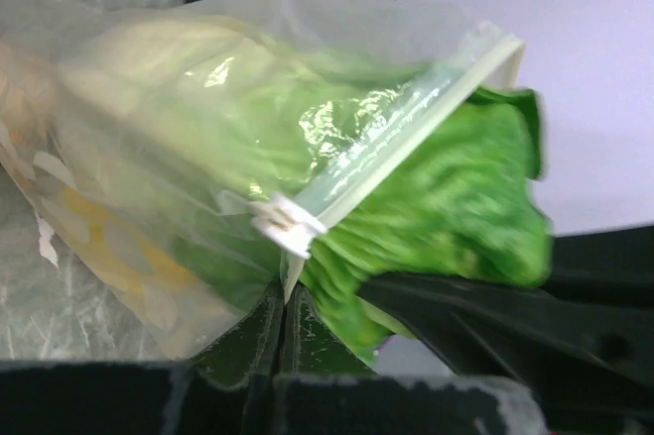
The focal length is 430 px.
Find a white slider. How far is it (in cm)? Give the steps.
Location: (289, 220)
Opposite edges: (255, 201), (311, 242)
Apparent size = √((311 − 255)² + (242 − 201)²) = 69 px
Real size ≈ 1.8 cm
Depth = focal length × real size / apparent size = 430 × 1.8 / 69 = 11.2 cm
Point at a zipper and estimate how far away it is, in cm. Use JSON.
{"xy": [395, 119], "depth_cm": 11.3}
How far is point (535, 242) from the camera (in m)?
0.12
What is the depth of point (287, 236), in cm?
10.7
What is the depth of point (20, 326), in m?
0.25
